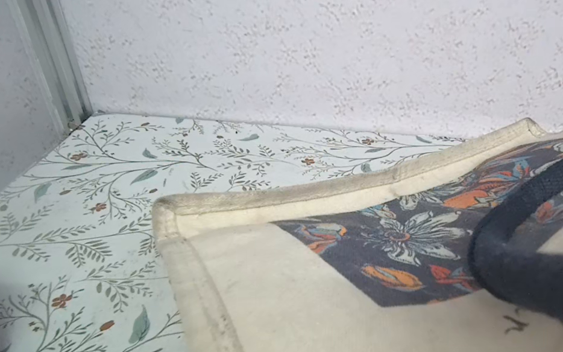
What is the distance between the camera and the point at <550, 13>? 46.9 cm
What distance is the point at <510, 31> from the camera at? 48.9 cm
How far is it from the point at <91, 125> over to the point at <442, 57>? 45.2 cm
